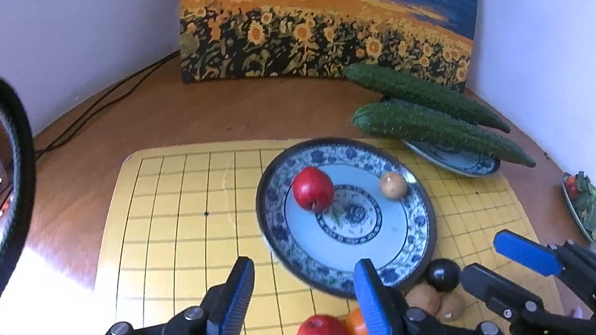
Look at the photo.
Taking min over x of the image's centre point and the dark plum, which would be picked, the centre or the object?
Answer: the centre
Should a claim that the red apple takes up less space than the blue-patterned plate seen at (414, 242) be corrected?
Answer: no
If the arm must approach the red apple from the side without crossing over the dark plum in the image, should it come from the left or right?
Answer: left
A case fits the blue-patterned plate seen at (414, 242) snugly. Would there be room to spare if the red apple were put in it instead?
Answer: yes
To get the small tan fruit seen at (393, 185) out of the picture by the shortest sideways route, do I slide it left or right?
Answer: right
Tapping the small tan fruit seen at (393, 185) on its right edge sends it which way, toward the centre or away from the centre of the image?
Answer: toward the centre
